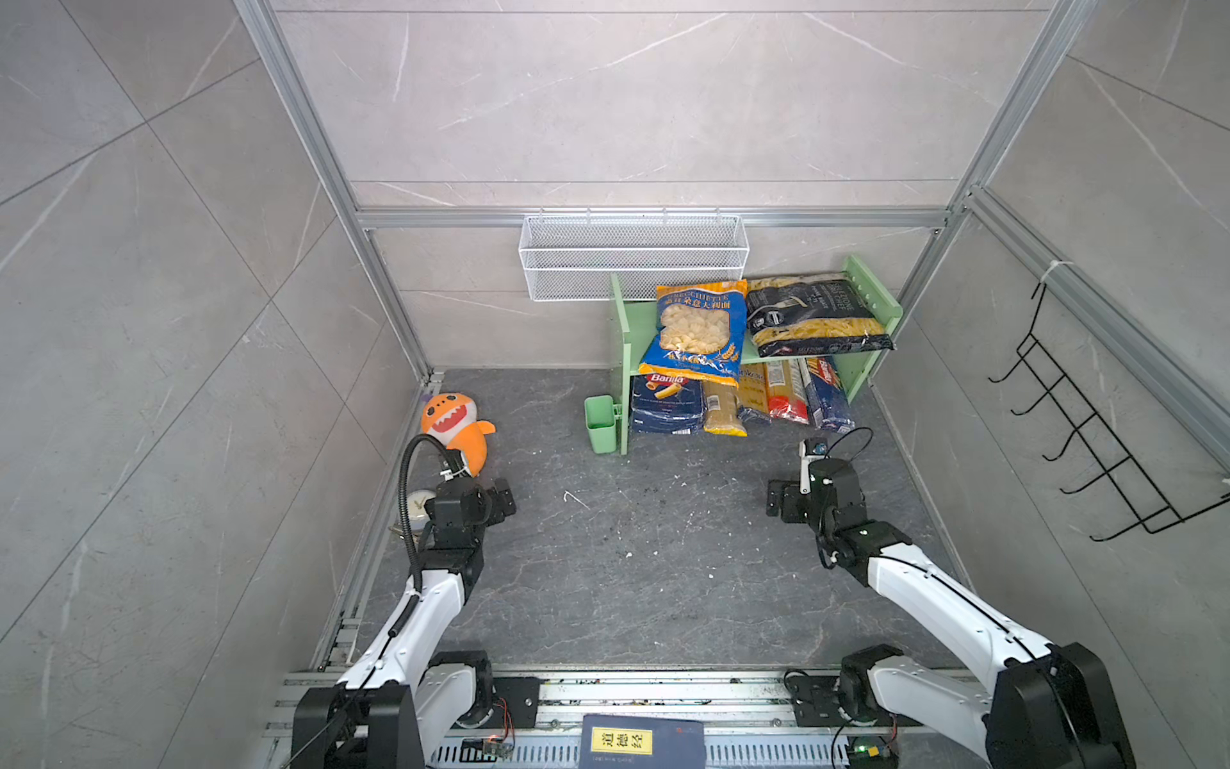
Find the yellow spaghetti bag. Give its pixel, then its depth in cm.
(722, 399), 96.1 cm
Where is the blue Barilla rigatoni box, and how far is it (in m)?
(658, 403), 0.920 m
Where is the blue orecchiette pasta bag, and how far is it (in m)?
(699, 333), 0.825 m
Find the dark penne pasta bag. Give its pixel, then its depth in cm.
(793, 314), 85.7 cm
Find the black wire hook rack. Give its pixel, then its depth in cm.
(1107, 475), 65.2 cm
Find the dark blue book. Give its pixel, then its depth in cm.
(610, 740), 70.3 cm
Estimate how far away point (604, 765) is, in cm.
69.4
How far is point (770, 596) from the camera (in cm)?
86.3
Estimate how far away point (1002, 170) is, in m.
0.84
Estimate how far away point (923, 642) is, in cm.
81.0
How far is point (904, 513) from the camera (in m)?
0.97
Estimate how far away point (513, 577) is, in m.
0.89
